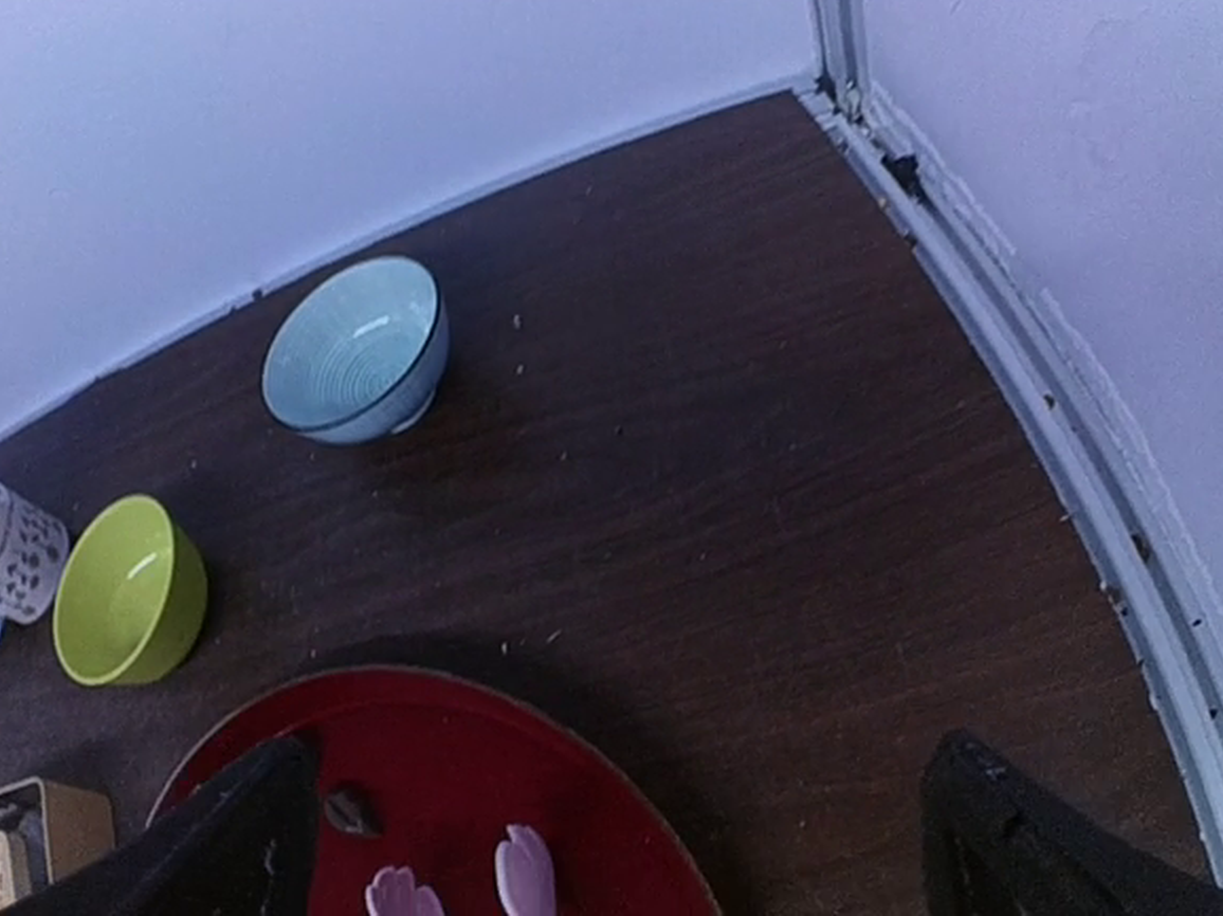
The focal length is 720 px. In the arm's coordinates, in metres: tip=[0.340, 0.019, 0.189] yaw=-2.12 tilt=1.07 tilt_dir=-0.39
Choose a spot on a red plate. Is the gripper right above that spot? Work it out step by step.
Red plate: at (455, 762)
Where the gripper would land: (758, 823)
Offset right in the picture ≈ -0.124 m
Offset up in the picture ≈ 0.030 m
Picture right, in the arm's axes = (cos(yaw), sin(yaw)) = (cos(-2.12), sin(-2.12)) = (-0.522, -0.853)
Picture up, in the arm's axes = (-sin(yaw), cos(yaw)) = (0.853, -0.522)
Move = offset right * picture right + offset up * picture up = -0.124 * (-0.522, -0.853) + 0.030 * (0.853, -0.522) = (0.090, 0.090) m
Goal = tip + move = (0.340, 0.019) + (0.090, 0.090) = (0.430, 0.109) m
Distance to move = sqrt(0.090^2 + 0.090^2) = 0.127 m
Lined up (within 0.02 m)? 0.127 >= 0.02, so no
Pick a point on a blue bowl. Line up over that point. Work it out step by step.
Blue bowl: at (356, 356)
Where the gripper would land: (758, 823)
Offset right in the picture ≈ -0.193 m
Offset up in the picture ≈ 0.245 m
Picture right, in the arm's axes = (cos(yaw), sin(yaw)) = (cos(-2.12), sin(-2.12)) = (-0.522, -0.853)
Picture up, in the arm's axes = (-sin(yaw), cos(yaw)) = (0.853, -0.522)
Move = offset right * picture right + offset up * picture up = -0.193 * (-0.522, -0.853) + 0.245 * (0.853, -0.522) = (0.310, 0.037) m
Goal = tip + move = (0.340, 0.019) + (0.310, 0.037) = (0.650, 0.056) m
Distance to move = sqrt(0.310^2 + 0.037^2) = 0.312 m
Already lined up (within 0.02 m)? 0.312 >= 0.02, so no
